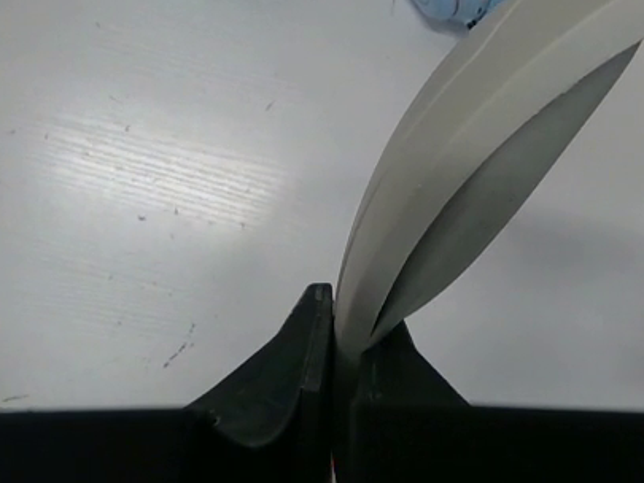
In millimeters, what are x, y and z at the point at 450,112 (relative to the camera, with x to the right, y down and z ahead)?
(19, -19, 90)

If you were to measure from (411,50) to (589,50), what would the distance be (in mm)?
462

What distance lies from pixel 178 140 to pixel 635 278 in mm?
417

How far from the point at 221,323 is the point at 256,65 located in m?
0.21

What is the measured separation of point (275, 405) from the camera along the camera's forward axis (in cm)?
8.2

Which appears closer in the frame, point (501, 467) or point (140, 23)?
point (501, 467)

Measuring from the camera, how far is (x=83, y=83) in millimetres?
485

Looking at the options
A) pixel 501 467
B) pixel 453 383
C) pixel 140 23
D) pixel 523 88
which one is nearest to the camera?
pixel 501 467

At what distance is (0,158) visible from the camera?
0.48 m

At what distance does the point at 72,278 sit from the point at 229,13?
23.7cm

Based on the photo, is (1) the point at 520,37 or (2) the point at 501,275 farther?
(2) the point at 501,275

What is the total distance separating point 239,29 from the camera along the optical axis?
1.640 feet

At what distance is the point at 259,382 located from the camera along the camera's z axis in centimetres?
9.2

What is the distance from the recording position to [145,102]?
49.1cm

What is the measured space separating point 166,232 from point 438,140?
1.400 ft

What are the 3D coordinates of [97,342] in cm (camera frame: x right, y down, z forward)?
(-16.8, 7.6, 48.9)

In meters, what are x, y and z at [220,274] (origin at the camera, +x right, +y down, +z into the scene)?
(-0.079, 0.025, 0.500)

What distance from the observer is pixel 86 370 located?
0.49 meters

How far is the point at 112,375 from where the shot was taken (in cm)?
49.0

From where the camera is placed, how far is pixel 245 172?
1.645 feet

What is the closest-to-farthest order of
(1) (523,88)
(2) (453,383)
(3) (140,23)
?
(1) (523,88) → (3) (140,23) → (2) (453,383)

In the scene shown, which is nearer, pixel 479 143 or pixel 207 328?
pixel 479 143

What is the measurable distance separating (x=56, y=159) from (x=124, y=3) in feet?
0.42
